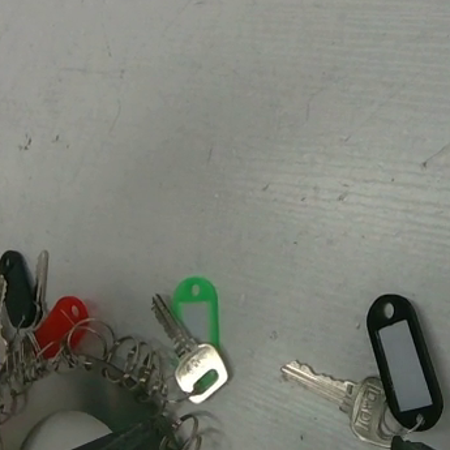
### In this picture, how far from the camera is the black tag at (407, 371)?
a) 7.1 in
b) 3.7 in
a

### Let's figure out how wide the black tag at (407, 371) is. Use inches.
0.7 in

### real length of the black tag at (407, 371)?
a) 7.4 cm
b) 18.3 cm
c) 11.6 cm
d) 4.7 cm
d

